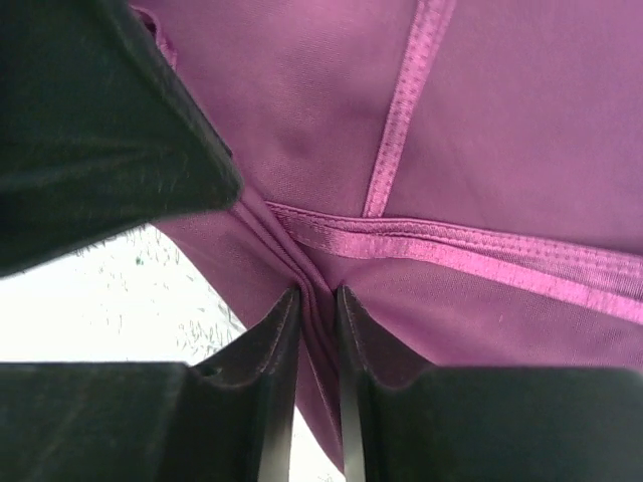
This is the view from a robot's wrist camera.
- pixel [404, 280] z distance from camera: 150 mm
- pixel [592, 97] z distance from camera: 131 mm
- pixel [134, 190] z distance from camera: 97 mm
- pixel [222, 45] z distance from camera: 135 mm
